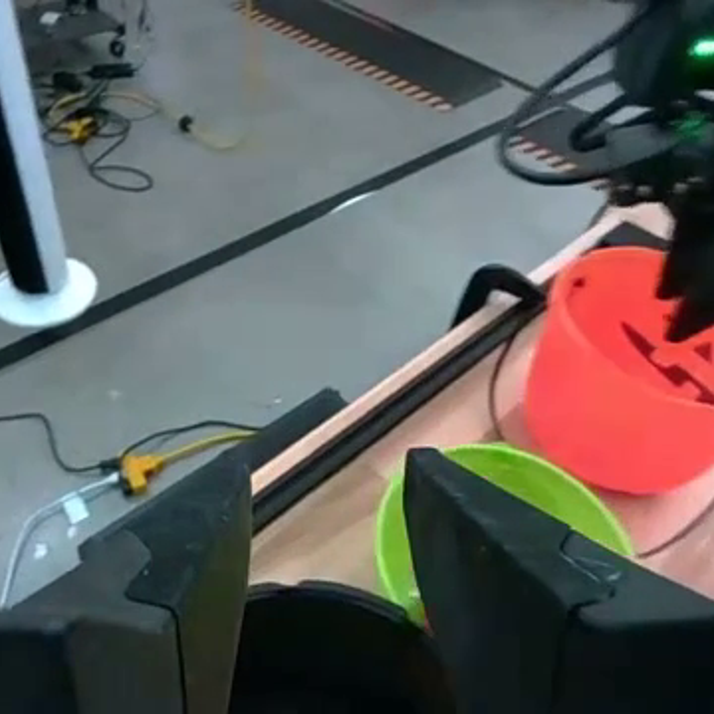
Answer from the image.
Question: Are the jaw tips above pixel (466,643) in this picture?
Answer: yes

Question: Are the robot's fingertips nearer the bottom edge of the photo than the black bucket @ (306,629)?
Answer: no

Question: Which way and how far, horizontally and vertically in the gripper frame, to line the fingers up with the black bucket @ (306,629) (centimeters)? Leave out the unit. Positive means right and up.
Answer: (0.7, -18.1)

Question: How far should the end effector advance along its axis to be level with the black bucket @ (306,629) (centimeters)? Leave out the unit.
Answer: 16.2

